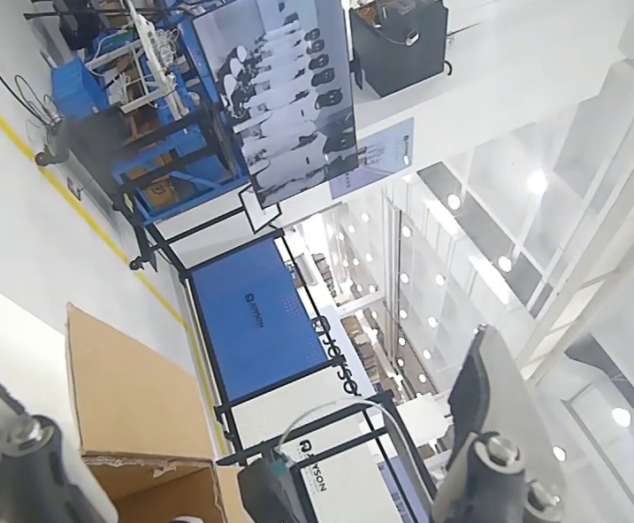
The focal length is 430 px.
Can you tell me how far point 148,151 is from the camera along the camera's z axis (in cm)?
296.3

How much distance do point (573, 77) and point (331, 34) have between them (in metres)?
3.05

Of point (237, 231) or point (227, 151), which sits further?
point (237, 231)

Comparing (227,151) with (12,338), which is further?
(227,151)

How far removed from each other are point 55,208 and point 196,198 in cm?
142.4

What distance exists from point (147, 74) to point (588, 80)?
4180 mm

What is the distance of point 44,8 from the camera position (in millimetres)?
3394

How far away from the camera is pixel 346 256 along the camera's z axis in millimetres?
7333

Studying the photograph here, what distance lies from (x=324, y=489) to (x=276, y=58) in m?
2.90

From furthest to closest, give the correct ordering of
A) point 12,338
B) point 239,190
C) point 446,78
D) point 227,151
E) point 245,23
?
1. point 446,78
2. point 239,190
3. point 227,151
4. point 245,23
5. point 12,338

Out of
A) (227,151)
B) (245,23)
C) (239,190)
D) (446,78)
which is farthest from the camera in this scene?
(446,78)

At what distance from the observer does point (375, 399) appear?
3.464 feet

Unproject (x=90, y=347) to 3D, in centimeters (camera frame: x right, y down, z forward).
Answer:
(-19.1, 7.1, 33.3)

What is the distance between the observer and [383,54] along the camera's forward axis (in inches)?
141.78

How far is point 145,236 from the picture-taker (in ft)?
10.23

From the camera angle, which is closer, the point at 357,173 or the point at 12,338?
the point at 12,338

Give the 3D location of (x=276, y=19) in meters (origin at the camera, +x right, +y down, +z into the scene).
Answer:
(-0.219, -1.276, 2.357)

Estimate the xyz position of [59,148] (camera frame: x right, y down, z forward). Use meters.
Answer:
(-1.370, -0.614, 2.183)

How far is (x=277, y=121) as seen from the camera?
281.4cm

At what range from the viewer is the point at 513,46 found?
393.8 cm

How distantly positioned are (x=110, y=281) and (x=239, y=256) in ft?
5.80

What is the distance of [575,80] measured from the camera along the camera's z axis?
14.642 feet

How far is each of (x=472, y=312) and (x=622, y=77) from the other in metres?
4.01
